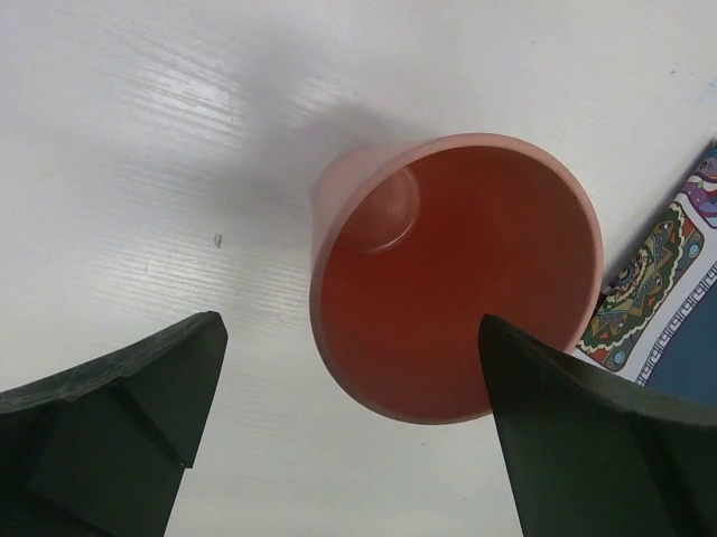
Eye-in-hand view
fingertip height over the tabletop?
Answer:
The tips are 3.9 inches up.
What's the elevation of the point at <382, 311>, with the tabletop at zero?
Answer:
It's 2.6 inches up.
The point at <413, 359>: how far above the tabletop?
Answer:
It's 3.9 inches up.
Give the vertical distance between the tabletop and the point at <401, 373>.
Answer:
Its height is 4.2 inches.
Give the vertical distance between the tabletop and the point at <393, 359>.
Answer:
Its height is 3.9 inches.
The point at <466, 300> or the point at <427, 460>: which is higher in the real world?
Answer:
The point at <466, 300> is higher.
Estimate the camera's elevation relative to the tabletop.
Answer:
The camera is at 9.1 inches.
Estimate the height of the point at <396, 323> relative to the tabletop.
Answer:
It's 3.0 inches up.
